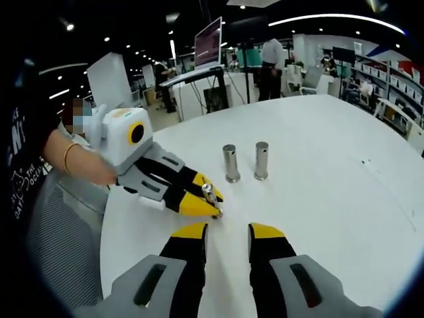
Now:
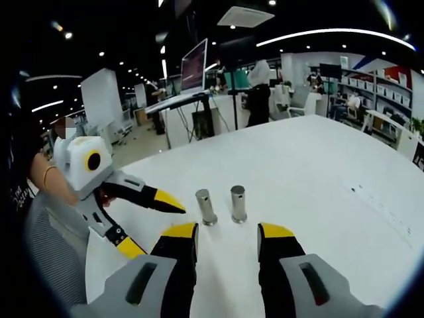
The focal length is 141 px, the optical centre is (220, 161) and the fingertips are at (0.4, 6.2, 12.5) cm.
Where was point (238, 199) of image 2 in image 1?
[262, 154]
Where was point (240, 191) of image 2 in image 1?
[264, 146]
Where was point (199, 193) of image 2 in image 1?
[226, 147]
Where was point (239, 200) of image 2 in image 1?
[263, 155]
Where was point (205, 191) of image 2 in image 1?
[232, 146]
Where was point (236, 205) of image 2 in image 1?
[259, 162]
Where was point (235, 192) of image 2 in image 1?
[260, 147]
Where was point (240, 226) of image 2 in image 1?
[262, 183]
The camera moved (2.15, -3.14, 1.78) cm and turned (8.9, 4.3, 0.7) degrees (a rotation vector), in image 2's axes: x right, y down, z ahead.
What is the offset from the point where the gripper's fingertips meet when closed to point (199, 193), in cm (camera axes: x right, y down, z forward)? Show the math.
Match in image 1: (226, 147)
Lens distortion: small
Without the rotation = (226, 147) rotated by (-8.9, -4.3, -0.7) degrees = (215, 169)
Shift in y = 169 - 193 = -24 px
Pixels from centre = 169 - 161 = 8 px
Depth = (focal length · move down - pixels from centre · move ahead) / shift = (141 · (-3.14) - 8 · 1.78) / (-24) = (-442.74 - 14.24) / (-24) = -456.98 / (-24) = 19.0 cm
Right of the camera ≈ -3.0 cm
Down from the camera ≈ 4.4 cm
From the fingertips = (right, down, depth) - fingertips = (-3.0, 4.4, 19.0) - (0.4, 6.2, 12.5) = (-3.4, -1.8, 6.5) cm
Would closing now pinch that exact spot? no
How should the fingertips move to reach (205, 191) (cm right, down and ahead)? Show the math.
Match in image 1: (232, 146)
Lens distortion: small
Without the rotation = (232, 146) rotated by (-8.9, -4.3, -0.7) degrees = (221, 168)
Shift in y = 168 - 191 = -23 px
Pixels from centre = 168 - 161 = 7 px
Depth = (focal length · move down - pixels from centre · move ahead) / shift = (141 · (-3.14) - 7 · 1.78) / (-23) = (-442.74 - 12.46) / (-23) = -455.2 / (-23) = 19.8 cm
Right of the camera = (x - centre x) · depth / focal length = (205 - 220) · 19.8 / 141 = -2.1 cm
Down from the camera = (y - centre y) · depth / focal length = (191 - 161) · 19.8 / 141 = 4.2 cm
From the fingertips = (right, down, depth) - fingertips = (-2.1, 4.2, 19.8) - (0.4, 6.2, 12.5) = (-2.5, -2.0, 7.3) cm
Would closing now pinch that exact spot? no
